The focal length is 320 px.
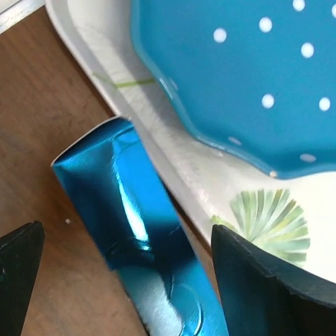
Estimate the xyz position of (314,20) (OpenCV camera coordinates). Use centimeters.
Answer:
(8.3, -8.4, 19.1)

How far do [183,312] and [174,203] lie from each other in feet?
0.212

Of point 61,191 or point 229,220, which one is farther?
point 229,220

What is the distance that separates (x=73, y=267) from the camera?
0.181m

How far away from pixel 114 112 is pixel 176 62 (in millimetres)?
41

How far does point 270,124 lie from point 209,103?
0.126 ft

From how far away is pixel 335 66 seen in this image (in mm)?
196

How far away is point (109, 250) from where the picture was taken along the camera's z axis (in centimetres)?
13.7

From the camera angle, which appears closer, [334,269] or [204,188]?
[204,188]

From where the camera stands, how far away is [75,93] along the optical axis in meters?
0.176

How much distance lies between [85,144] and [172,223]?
0.168 feet

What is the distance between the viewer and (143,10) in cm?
15.8

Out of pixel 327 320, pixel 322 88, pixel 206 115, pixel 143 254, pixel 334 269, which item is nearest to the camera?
pixel 327 320

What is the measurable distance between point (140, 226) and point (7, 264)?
2.21 inches

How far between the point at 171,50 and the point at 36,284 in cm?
15.0

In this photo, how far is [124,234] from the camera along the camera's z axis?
13.8 cm

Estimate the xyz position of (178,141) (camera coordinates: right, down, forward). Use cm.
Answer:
(0.6, -1.5, 18.6)

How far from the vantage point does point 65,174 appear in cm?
13.0

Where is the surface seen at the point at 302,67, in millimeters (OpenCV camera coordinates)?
(76, -58, 191)

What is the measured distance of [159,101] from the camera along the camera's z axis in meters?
0.181

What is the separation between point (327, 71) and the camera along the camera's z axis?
0.195 metres

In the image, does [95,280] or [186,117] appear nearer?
[186,117]

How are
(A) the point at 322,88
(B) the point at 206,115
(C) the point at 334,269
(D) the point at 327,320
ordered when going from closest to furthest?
(D) the point at 327,320 < (B) the point at 206,115 < (A) the point at 322,88 < (C) the point at 334,269
